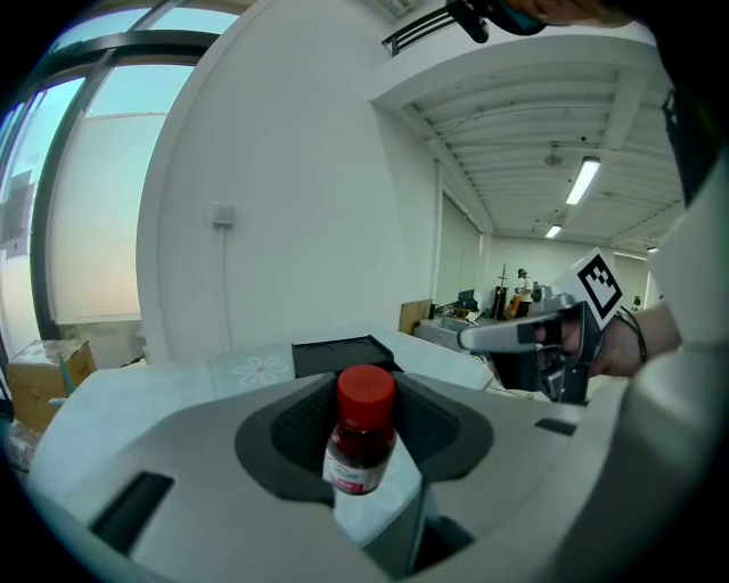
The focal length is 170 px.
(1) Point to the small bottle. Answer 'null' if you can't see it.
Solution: [362, 445]
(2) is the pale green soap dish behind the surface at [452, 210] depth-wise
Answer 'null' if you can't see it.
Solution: null
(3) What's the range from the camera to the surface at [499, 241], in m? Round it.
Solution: 3.9 m
